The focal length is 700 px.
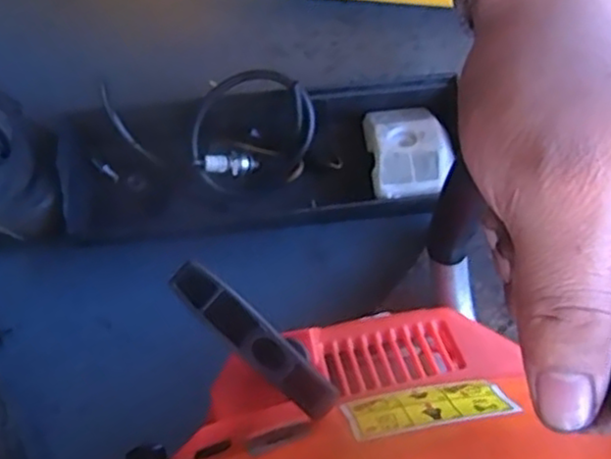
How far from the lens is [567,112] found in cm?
16.2

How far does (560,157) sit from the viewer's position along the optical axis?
159mm

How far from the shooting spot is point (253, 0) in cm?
59.2

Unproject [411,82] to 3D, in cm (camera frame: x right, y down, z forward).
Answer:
(7.6, -10.5, 50.2)

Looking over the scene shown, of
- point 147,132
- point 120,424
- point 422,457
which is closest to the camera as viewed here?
point 422,457

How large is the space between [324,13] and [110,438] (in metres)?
0.36

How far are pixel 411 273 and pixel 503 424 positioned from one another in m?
0.20

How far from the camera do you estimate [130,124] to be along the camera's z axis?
0.51 metres

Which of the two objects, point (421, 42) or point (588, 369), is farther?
point (421, 42)

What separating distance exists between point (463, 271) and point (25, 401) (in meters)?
0.30

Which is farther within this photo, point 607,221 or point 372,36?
point 372,36

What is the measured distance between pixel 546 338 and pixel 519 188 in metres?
0.04

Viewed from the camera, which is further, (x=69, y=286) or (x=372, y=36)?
(x=372, y=36)

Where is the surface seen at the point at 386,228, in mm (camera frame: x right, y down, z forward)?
(58, -1, 499)

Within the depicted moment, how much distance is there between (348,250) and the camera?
501 mm

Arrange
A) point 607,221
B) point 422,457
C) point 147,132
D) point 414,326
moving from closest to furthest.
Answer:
point 607,221 → point 422,457 → point 414,326 → point 147,132

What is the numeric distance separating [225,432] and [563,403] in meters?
0.15

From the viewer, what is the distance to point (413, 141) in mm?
487

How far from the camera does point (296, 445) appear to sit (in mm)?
247

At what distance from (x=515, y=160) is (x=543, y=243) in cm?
2.1

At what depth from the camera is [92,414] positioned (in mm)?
461

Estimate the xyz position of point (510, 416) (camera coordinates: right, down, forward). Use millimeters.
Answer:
(72, 65, 244)

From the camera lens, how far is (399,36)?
560 mm
